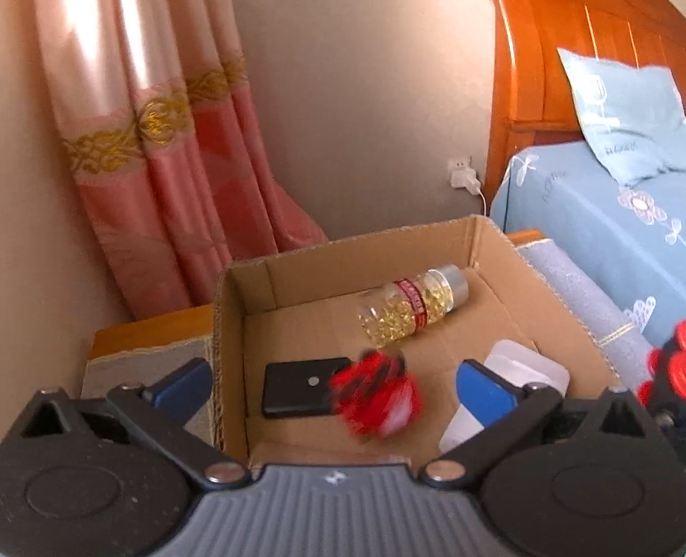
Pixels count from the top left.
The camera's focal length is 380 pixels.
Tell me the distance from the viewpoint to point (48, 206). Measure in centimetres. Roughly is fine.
30
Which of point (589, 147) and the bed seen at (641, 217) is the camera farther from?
point (589, 147)
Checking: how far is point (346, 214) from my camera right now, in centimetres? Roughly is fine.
114
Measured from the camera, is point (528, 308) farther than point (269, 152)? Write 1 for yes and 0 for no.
0
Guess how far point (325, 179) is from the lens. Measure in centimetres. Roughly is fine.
105
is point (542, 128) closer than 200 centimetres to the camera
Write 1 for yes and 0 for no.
1
